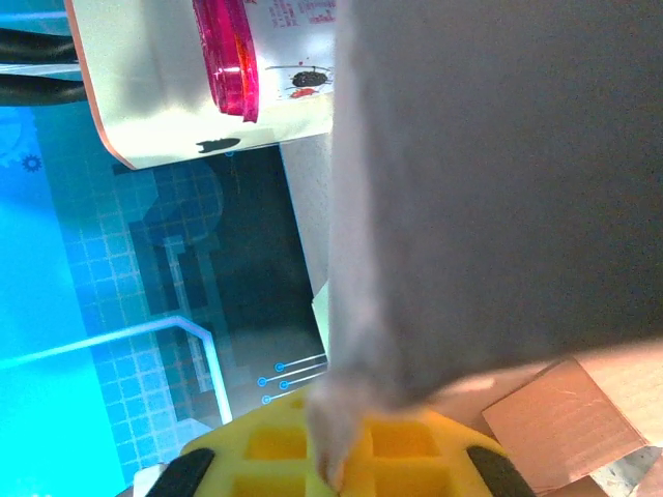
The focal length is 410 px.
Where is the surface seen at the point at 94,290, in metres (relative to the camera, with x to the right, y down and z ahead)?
(-0.426, 0.067, 0.719)

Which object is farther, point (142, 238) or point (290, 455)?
point (142, 238)

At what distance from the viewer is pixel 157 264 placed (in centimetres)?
74.6

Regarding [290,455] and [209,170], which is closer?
[290,455]

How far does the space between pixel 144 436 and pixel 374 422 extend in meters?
0.81

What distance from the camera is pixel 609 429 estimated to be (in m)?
0.16

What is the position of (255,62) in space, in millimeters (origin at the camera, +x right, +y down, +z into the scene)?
(-45, -109, 232)

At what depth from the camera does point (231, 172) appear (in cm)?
78.6

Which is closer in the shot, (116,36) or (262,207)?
(116,36)

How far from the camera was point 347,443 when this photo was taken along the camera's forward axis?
0.06 meters

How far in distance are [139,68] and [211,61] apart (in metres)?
0.09

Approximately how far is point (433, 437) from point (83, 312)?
0.80m

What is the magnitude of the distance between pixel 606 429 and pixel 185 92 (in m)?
0.33

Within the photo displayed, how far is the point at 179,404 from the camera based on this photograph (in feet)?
2.46

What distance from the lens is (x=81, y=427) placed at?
2.318 feet

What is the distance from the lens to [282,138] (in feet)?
1.35

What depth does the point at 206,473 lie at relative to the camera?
0.06 m
